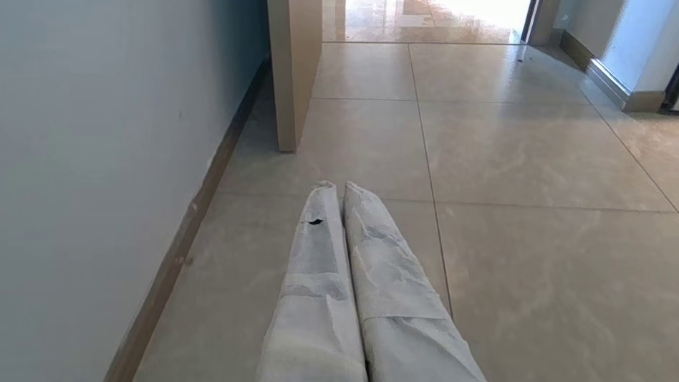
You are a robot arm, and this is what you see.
Roughly how much farther back than the spot at <119, 49> is the spot at <559, 127>? Use a full sentence.
The spot at <559, 127> is more remote from the camera than the spot at <119, 49> by 0.87 meters.

Tell me how far into the scene the spot at <150, 181> sits, measured from the camera. Use a full sentence.
The spot at <150, 181> appears at a camera distance of 0.89 meters.

Please compute the straight-line distance between the spot at <365, 53> and the spot at <457, 15>. Use a full sentence.
The spot at <365, 53> and the spot at <457, 15> sit about 0.77 meters from each other.

In terms of distance from the camera, does the spot at <365, 53> exceed the spot at <457, 15>? (Y/N)
N

Determine whether the spot at <434, 224> is positioned at a distance of less than 0.7 meters from the camera. (Y/N)
N

How far is the spot at <559, 127> from the spot at <434, 224>? Reply in plain English.
Straight-line distance, the spot at <559, 127> to the spot at <434, 224>: 0.71 meters.

Is the spot at <283, 103> at less than 0.8 meters from the camera? (Y/N)
N

